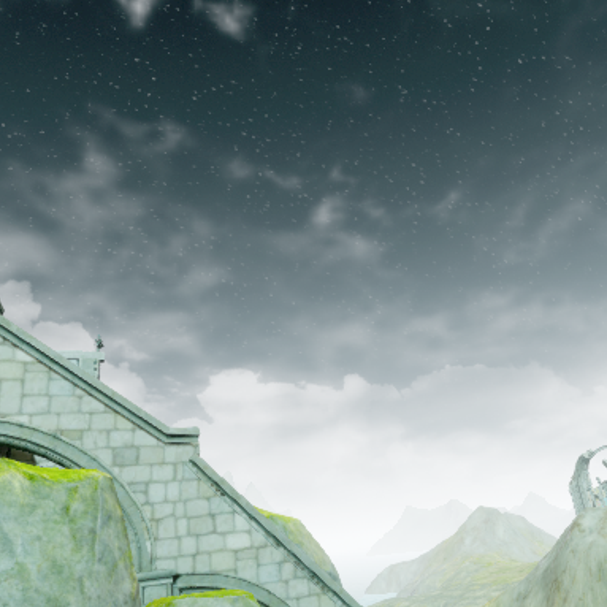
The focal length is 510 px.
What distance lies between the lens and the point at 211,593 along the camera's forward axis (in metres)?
8.76

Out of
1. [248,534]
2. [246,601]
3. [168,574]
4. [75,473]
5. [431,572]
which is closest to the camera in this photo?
[75,473]

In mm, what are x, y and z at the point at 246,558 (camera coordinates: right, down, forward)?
(-1207, 5528, 10438)

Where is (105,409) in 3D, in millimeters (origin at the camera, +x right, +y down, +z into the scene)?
(-4225, 2367, 11039)

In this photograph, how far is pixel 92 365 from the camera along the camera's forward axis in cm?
2256

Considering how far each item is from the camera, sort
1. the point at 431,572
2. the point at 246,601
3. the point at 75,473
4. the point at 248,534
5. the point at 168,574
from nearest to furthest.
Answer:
1. the point at 75,473
2. the point at 246,601
3. the point at 168,574
4. the point at 248,534
5. the point at 431,572

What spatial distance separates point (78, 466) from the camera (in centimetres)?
1041

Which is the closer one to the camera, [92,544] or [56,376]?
[92,544]

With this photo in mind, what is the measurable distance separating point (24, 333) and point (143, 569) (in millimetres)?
5523

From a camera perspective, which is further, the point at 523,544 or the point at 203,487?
the point at 523,544

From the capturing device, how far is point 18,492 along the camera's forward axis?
4926mm

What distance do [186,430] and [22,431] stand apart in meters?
3.15

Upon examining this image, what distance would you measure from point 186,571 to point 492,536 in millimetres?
77782

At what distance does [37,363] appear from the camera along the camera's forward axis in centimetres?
1109

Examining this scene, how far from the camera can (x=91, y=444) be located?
10.6m

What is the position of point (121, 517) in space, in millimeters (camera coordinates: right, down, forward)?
(-2106, 2526, 5814)

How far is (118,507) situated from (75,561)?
3.53ft

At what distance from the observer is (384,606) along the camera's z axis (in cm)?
5305

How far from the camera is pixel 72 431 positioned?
10.6 metres

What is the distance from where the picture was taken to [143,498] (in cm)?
1042

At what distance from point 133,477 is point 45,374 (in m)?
2.89

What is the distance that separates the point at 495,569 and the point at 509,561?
12.4 metres

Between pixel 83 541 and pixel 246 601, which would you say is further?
pixel 246 601
